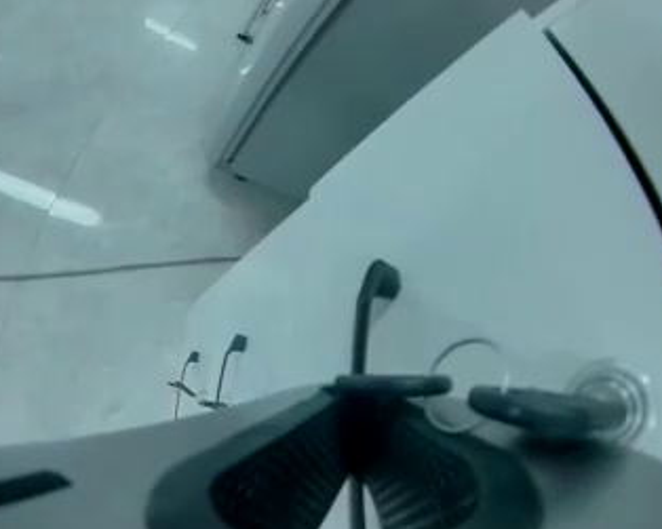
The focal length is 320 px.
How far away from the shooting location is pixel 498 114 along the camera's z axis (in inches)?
4.44

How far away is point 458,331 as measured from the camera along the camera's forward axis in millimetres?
105

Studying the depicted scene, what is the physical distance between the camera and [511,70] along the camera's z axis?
111mm

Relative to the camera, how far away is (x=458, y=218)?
0.118 metres

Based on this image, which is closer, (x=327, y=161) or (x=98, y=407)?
(x=98, y=407)

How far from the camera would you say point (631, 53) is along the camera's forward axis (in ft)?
0.217

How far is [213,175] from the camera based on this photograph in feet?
2.332

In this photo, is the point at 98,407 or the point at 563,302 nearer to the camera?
the point at 563,302

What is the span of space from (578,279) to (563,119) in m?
0.058

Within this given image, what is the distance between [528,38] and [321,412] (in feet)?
0.564

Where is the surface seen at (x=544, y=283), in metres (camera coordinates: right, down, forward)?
(0.063, 0.007, 0.083)

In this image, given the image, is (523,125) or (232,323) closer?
(523,125)

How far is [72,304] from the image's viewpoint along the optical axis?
1.574 ft

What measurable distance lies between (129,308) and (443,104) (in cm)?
60.2

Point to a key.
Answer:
(547, 412)

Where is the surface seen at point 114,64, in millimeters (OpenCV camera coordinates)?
(-553, -477, 619)

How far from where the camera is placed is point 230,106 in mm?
539

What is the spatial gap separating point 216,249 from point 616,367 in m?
0.690
